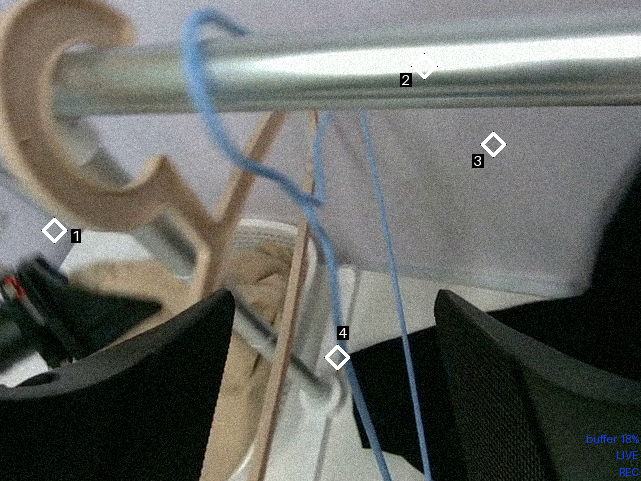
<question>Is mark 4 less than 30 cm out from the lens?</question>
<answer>No.</answer>
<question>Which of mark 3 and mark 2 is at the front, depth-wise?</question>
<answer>Mark 2.</answer>
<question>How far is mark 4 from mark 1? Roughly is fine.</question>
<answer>Approx. 67 cm.</answer>
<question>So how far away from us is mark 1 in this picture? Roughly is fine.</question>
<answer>Approx. 90 cm.</answer>
